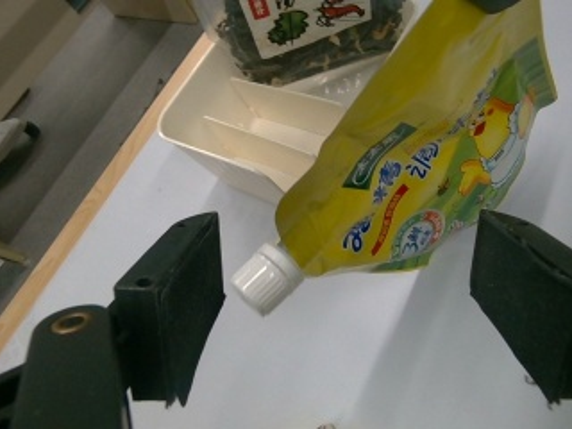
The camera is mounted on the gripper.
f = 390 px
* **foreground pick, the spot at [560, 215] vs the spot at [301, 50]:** spot at [560, 215]
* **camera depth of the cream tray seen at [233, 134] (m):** 0.349
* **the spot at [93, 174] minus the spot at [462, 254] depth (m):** 1.188
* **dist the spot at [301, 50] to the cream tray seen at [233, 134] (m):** 0.094
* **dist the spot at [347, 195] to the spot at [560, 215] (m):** 0.222
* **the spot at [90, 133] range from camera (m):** 1.589
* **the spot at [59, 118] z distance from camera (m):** 1.712
